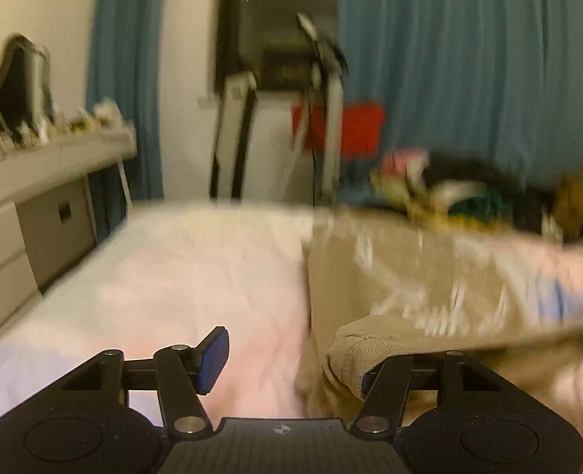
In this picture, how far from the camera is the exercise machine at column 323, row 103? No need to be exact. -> approx. 95 cm
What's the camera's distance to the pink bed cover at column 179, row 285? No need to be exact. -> approx. 32 cm
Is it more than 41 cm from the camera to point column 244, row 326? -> no
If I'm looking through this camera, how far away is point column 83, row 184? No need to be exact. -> approx. 157 cm
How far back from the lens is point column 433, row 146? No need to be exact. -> approx. 137 cm
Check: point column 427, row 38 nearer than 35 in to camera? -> no
